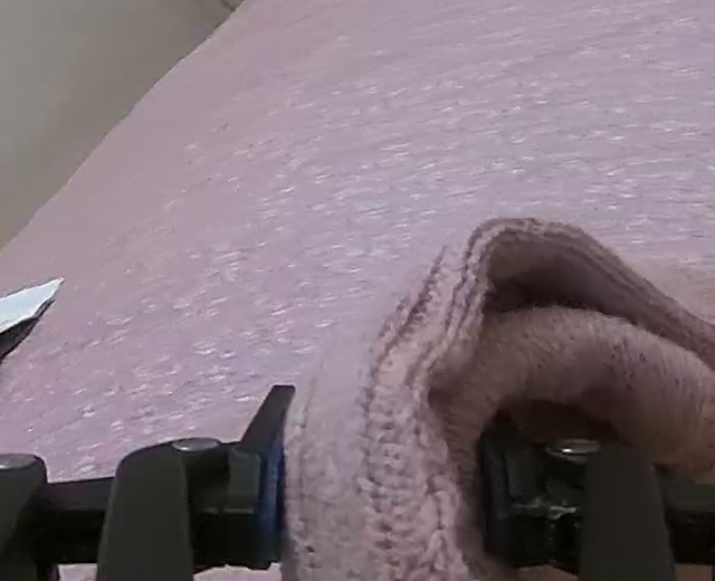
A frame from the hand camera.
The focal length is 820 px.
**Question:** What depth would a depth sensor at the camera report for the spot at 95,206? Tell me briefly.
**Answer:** 0.941 meters or so.

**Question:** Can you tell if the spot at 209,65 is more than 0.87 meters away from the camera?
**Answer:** Yes.

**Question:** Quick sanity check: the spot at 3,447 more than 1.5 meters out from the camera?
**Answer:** No.

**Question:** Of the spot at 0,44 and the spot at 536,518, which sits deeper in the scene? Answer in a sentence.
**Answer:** The spot at 0,44 is farther.

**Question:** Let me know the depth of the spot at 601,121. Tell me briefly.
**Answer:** 0.502 meters from the camera.

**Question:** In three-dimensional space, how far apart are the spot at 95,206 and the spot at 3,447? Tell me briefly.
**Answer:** 0.416 meters

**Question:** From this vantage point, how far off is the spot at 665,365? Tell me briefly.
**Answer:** Somewhere near 0.126 meters.

